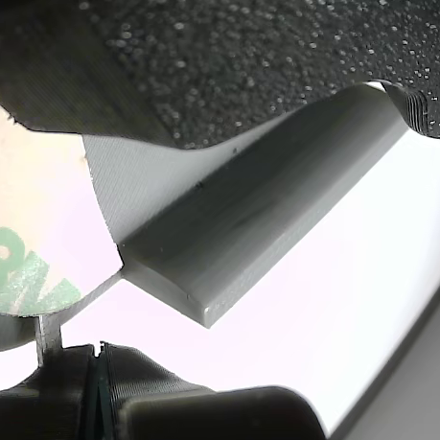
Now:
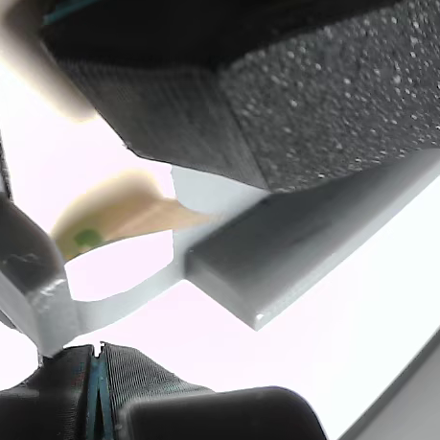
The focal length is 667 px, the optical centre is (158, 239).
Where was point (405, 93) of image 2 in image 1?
[320, 5]
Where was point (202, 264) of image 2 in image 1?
[136, 258]
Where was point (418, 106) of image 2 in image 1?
[339, 23]
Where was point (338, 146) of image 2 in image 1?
[250, 82]
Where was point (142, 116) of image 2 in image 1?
[16, 74]
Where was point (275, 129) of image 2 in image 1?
[165, 64]
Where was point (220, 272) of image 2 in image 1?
[157, 265]
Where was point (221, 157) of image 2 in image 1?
[113, 111]
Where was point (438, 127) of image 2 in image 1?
[370, 50]
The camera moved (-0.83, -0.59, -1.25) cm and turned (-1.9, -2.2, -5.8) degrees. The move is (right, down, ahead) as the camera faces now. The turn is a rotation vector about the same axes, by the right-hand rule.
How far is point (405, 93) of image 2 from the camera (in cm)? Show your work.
Match in image 1: (320, 5)
Lens distortion: too large to triangulate
Estimated depth: about 6.9 cm
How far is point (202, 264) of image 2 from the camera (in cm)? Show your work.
Match in image 1: (136, 258)
Lens distortion: small
Without the rotation = (136, 258) rotated by (1.9, 2.2, 5.8) degrees = (161, 235)
Shift in x = 161 - 202 = -41 px
Pixels from centre = 161 - 158 = 3 px
Depth = (focal length * move right - pixels from centre * move ahead) / shift = (667 * (-0.83) - 3 * (-1.25)) / (-41) = (-553.61 - (-3.75)) / (-41) = -549.86 / (-41) = 13.4 cm
